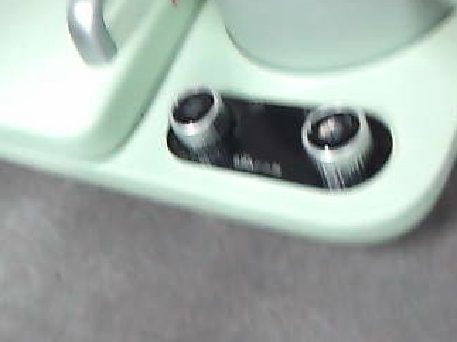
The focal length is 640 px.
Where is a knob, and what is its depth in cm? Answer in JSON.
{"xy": [337, 137], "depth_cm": 32.4}
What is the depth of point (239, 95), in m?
0.387
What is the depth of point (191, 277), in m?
0.409
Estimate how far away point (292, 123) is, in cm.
35.8
